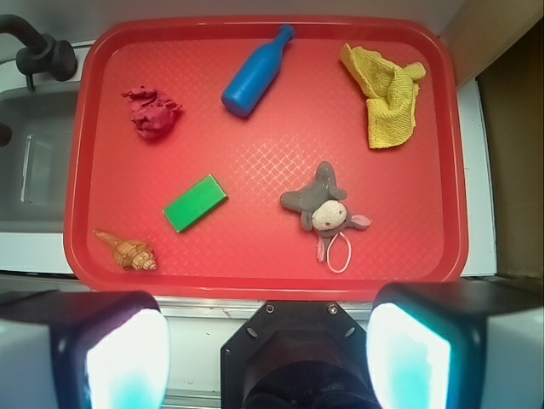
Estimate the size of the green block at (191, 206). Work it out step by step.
Physical size: about 6.2 cm
Edge pixels: (170, 223), (218, 185)
Apparent size = sqrt((218 - 170)^2 + (223 - 185)^2) = 61 px
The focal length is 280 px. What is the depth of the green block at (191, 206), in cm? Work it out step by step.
Distance from the camera = focal length * physical size / apparent size = 280 * 6.2 / 61 = 28.5 cm
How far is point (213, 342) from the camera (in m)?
0.298
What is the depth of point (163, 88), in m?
0.323
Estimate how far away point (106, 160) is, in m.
0.316
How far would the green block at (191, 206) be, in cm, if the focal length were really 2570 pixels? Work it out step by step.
Distance from the camera = focal length * physical size / apparent size = 2570 * 6.2 / 61 = 261.2 cm
